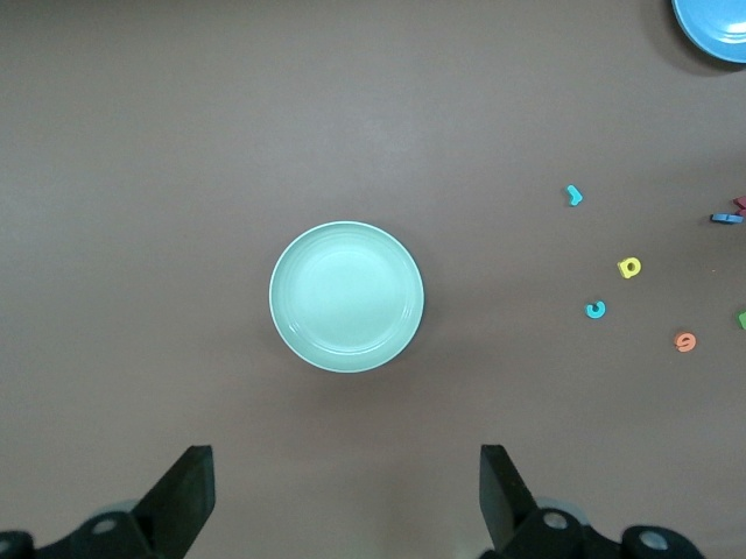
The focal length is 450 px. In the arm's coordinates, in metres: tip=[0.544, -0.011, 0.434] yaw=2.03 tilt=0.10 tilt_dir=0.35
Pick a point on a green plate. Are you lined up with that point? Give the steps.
Green plate: pixel (345, 285)
Going straight down, the gripper lands at: (372, 269)
Error right in the picture ≈ -0.036 m
Error up in the picture ≈ -0.023 m
Picture right, in the arm's axes = (cos(yaw), sin(yaw)) = (cos(2.03), sin(2.03)) = (-0.443, 0.896)
Picture up, in the arm's axes = (-sin(yaw), cos(yaw)) = (-0.896, -0.443)
Move = error right * picture right + error up * picture up = -0.036 * (-0.443, 0.896) + (-0.023) * (-0.896, -0.443) = (0.037, -0.022) m
Target = tip + move = (0.544, -0.011) + (0.037, -0.022) = (0.581, -0.033) m
Length of the move = sqrt(0.037^2 + (-0.022)^2) = 0.043 m
Lined up (within 0.02 m)? 0.043 >= 0.02, so no
